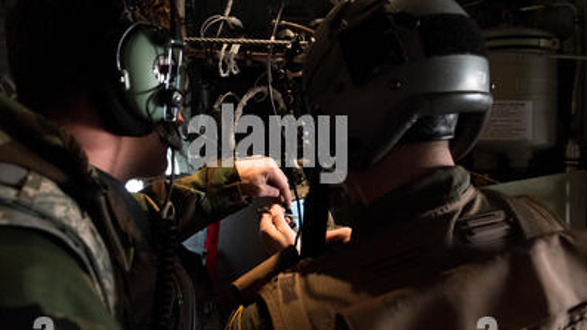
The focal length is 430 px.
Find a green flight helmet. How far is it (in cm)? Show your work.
Pixel: (399, 68)
Endpoints: (306, 56), (488, 82)
Apparent span = sqrt((488 - 306)^2 + (82 - 56)^2) = 184 px
Real span ≈ 24.7 cm
Depth = focal length * real span / apparent span = 430 * 24.7 / 184 = 57.7 cm
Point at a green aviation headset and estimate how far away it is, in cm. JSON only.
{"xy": [130, 58], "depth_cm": 57.1}
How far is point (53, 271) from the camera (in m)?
0.390
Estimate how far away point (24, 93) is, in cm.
59.1
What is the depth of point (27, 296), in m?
0.370
